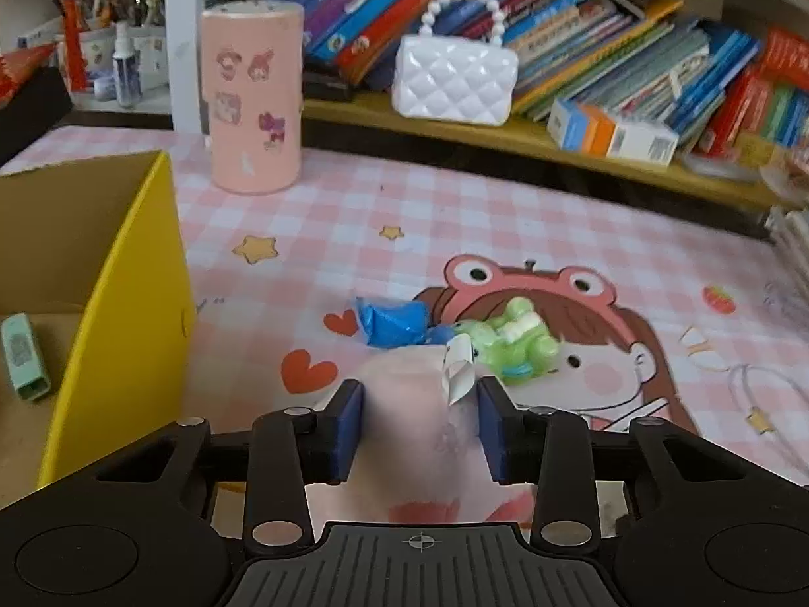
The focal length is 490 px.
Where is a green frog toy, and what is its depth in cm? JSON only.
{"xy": [514, 343], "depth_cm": 27.3}
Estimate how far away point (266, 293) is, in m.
0.326
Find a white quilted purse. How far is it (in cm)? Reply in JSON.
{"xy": [454, 79], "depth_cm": 47.0}
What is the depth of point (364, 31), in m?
0.505
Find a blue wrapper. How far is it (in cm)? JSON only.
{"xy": [388, 323], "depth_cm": 29.2}
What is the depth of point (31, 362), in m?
0.217
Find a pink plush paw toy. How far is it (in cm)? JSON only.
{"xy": [415, 409], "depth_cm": 12.2}
